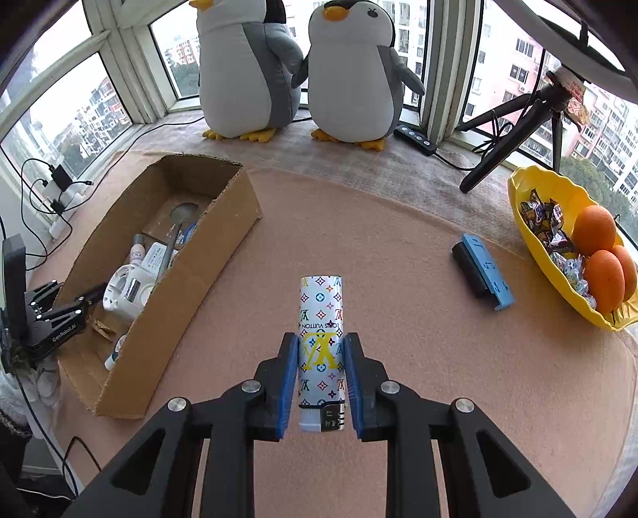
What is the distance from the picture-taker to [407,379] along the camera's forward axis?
0.169 meters

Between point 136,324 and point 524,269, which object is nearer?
point 136,324

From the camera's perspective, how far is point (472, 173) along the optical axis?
0.234m

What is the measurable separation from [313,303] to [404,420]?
0.246 feet

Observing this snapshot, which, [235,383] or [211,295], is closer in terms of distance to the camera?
[235,383]

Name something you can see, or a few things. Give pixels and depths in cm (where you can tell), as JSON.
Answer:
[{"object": "tripod", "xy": [510, 143], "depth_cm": 17.9}, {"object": "yellow bowl", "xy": [527, 181]}, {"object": "cardboard box", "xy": [191, 275], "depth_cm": 18.3}]

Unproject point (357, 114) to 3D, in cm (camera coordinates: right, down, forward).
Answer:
(4.6, -20.1, 25.5)

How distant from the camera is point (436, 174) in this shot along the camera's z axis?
0.269 m

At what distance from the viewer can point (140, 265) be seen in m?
0.209

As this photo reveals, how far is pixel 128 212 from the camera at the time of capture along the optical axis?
0.778 ft

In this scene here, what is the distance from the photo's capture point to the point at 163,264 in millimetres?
197

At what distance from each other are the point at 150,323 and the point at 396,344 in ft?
0.630

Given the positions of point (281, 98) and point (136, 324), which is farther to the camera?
point (281, 98)

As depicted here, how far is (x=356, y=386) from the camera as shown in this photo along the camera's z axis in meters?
0.081

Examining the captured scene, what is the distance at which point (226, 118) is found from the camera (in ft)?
1.009

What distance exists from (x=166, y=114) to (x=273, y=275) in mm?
671

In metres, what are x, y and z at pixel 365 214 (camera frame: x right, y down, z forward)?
(0.046, -0.063, 0.243)

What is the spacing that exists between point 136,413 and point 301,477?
0.507 ft
